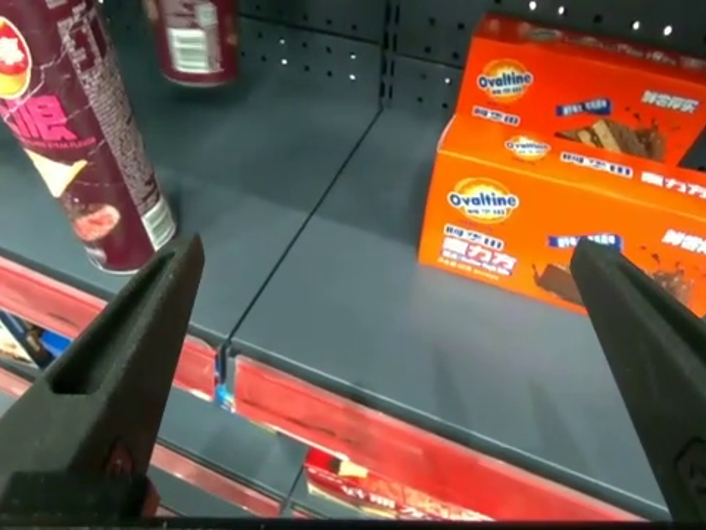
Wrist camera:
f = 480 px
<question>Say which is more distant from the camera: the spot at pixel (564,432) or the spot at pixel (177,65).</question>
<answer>The spot at pixel (177,65) sits farther back.</answer>
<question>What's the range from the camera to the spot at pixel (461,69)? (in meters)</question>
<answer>Maybe 0.409m.</answer>
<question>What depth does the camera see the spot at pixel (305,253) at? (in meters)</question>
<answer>Looks like 0.346m.</answer>
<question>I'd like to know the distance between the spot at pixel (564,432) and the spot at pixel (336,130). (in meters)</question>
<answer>It's about 0.304m.</answer>
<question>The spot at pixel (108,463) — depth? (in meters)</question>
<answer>I'd say 0.075m.</answer>
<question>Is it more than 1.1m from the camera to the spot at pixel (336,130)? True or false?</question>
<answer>False</answer>
